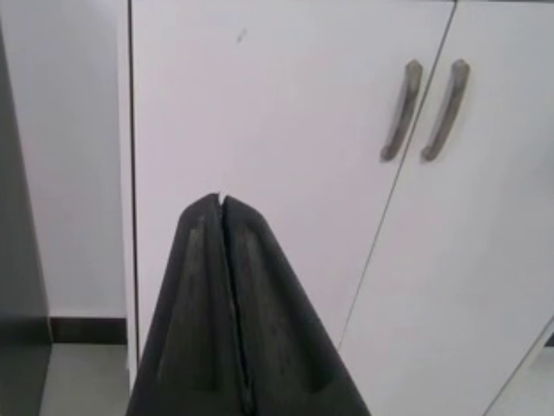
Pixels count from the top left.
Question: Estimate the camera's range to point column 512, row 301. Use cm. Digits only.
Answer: 79.2

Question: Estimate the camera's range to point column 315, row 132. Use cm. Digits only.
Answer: 58.9

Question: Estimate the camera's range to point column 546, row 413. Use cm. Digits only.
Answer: 124.9

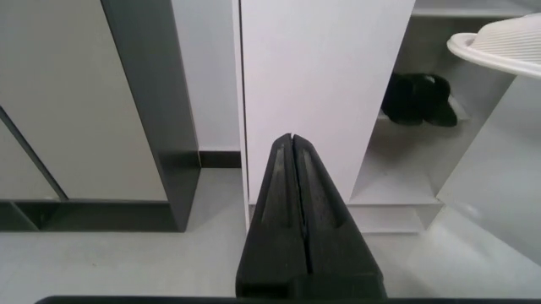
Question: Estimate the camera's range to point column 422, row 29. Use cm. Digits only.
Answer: 73.5

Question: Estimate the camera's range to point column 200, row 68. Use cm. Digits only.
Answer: 82.7

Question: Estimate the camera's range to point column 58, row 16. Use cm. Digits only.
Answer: 44.2

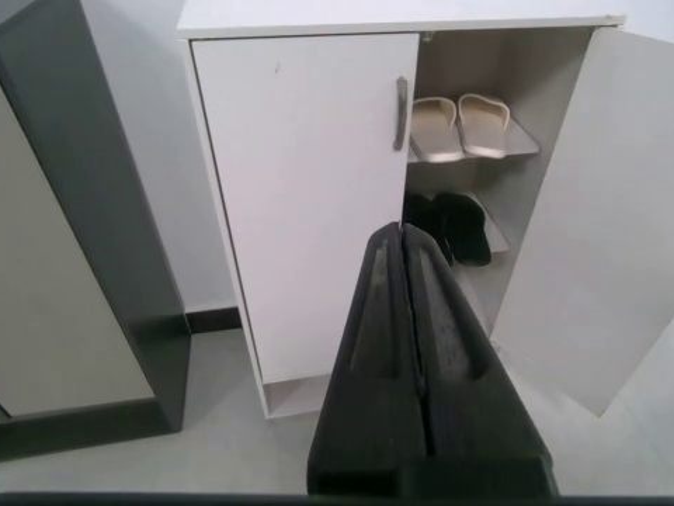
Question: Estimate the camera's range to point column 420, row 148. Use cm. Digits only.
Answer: 76.3

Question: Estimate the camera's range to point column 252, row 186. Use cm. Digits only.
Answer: 66.8

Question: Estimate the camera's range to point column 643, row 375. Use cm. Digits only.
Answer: 114.4

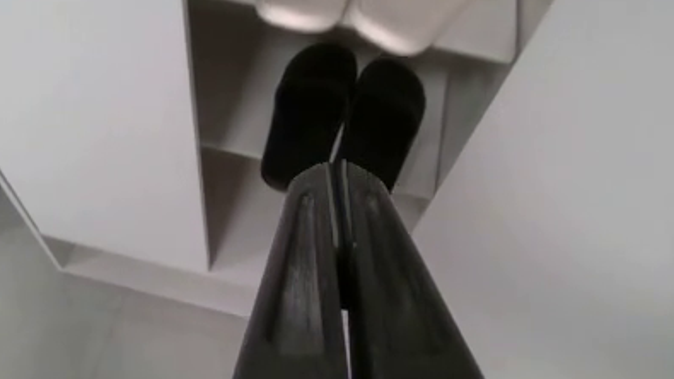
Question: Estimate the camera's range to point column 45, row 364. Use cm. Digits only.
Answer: 94.4

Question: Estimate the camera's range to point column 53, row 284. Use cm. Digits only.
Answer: 101.7

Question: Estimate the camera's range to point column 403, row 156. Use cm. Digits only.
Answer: 71.2

